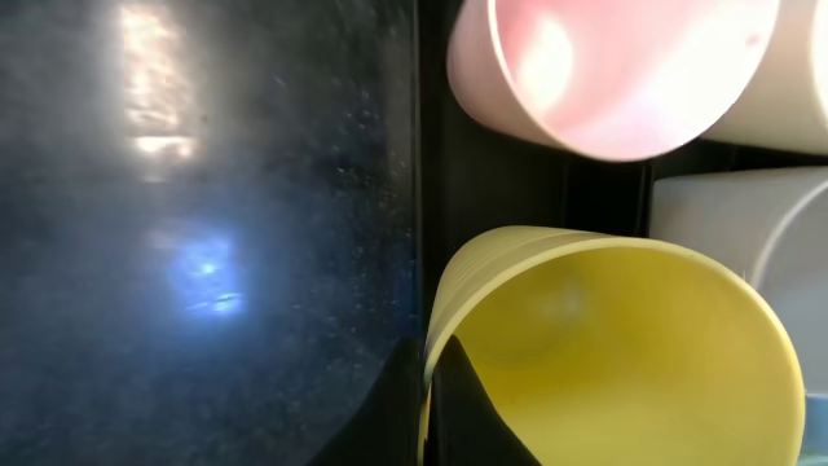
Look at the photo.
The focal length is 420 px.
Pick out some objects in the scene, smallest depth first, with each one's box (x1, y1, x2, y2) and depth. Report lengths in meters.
1. white cup: [704, 0, 828, 155]; 0.121 m
2. black tray: [418, 0, 828, 466]; 0.192 m

